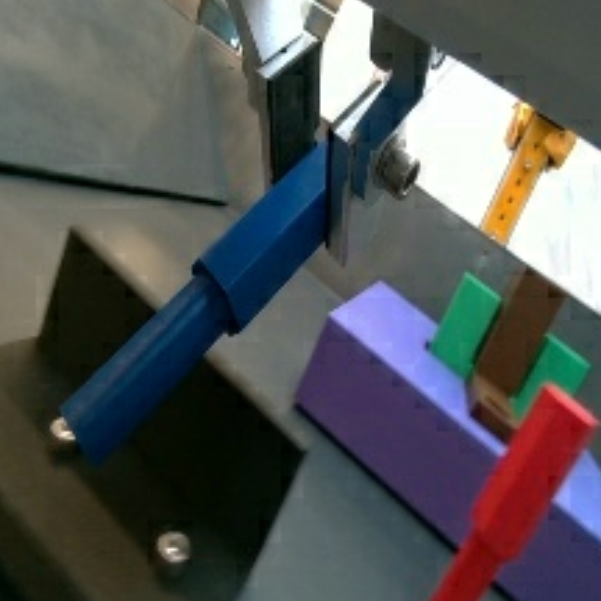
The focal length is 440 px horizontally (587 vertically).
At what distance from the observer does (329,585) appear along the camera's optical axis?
0.610ft

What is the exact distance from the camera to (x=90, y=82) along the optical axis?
394mm

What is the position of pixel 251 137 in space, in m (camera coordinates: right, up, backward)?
(-0.069, 0.172, -0.610)

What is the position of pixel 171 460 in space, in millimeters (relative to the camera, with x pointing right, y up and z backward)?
(-50, -47, -168)

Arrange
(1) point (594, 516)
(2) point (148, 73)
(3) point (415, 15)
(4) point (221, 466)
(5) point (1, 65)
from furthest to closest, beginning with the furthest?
(2) point (148, 73)
(5) point (1, 65)
(1) point (594, 516)
(4) point (221, 466)
(3) point (415, 15)

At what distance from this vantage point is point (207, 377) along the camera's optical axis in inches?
6.34

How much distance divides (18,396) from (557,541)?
271 mm

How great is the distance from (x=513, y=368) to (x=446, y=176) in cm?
35.9

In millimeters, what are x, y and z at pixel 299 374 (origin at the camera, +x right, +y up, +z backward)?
(-1, -42, -329)

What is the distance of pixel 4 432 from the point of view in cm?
14.4

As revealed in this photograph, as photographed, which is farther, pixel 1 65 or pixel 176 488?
pixel 1 65

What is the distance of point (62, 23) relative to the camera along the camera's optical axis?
1.237ft

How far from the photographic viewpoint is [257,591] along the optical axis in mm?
164

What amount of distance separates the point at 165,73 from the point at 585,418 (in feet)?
1.660

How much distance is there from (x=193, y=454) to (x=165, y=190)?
0.353 m

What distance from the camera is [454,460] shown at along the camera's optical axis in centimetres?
25.6

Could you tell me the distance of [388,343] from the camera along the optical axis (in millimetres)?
299

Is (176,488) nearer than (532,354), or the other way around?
(176,488)

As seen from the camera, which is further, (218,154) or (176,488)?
(218,154)

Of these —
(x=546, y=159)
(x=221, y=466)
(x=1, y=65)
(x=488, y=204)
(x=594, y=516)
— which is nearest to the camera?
(x=221, y=466)

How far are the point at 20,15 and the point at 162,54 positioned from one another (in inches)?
7.87

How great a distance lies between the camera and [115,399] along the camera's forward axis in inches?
4.32

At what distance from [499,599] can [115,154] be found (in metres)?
0.404
